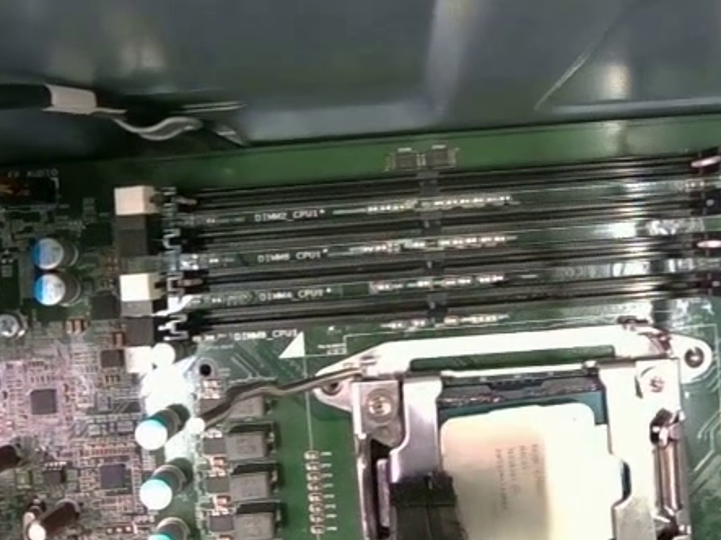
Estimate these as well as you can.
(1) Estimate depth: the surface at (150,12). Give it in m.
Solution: about 0.090 metres
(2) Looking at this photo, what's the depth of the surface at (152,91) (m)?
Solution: about 0.130 metres
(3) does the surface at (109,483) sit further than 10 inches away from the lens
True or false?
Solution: false
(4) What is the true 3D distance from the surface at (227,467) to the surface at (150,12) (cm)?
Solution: about 11.7 centimetres
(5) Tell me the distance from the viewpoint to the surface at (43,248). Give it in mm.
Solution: about 163 millimetres
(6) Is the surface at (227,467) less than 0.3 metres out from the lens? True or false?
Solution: true
